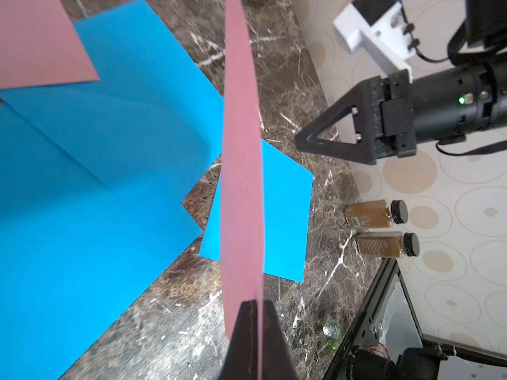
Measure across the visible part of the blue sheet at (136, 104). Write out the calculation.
True size ≈ 18.3 cm
Opposite edges: (74, 157), (191, 59)
Size in the image = √((191 − 74)² + (157 − 59)²) = 153 px
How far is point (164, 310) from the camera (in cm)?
22.0
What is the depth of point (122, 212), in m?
0.212
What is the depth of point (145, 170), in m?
0.231
